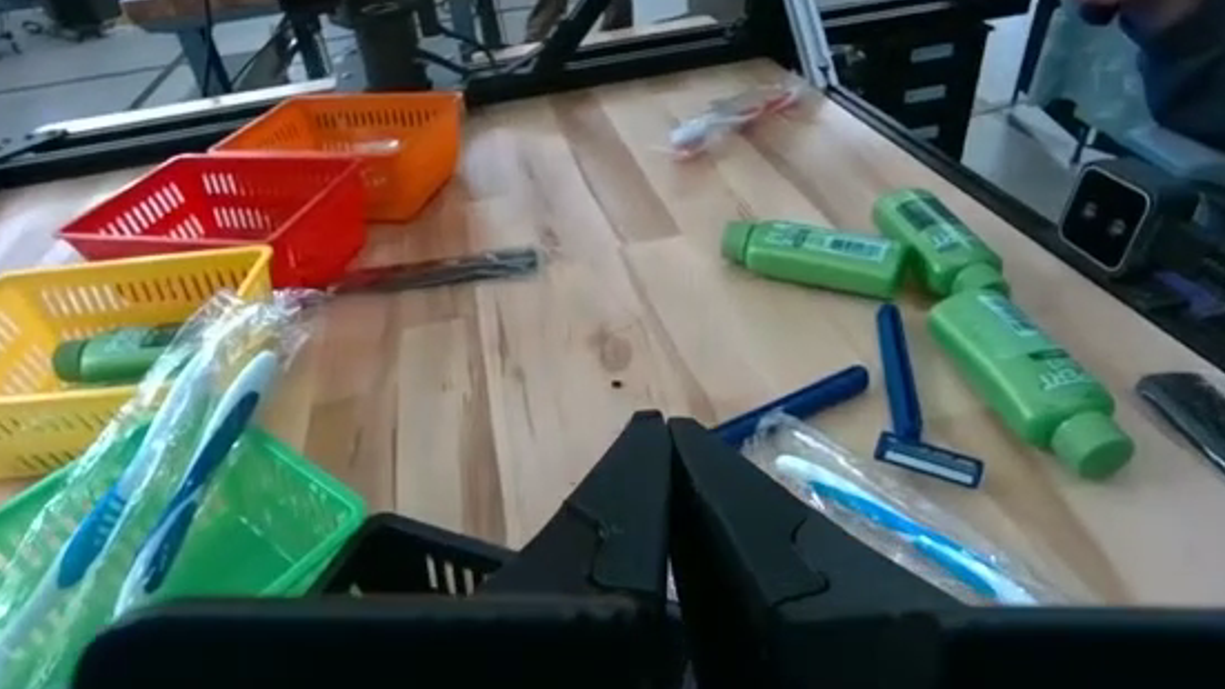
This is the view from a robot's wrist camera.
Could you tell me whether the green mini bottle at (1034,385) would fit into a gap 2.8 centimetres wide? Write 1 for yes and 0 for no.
0
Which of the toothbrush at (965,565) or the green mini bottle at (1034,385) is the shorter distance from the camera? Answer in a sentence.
Of the toothbrush at (965,565) and the green mini bottle at (1034,385), the one in front from the camera's view is the toothbrush.
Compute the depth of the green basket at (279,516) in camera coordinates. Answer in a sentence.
Measured from the camera, the green basket at (279,516) is 27.6 centimetres away.
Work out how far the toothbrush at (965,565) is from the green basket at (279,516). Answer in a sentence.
Measured in 3D, the distance from the toothbrush at (965,565) to the green basket at (279,516) is 25.2 centimetres.
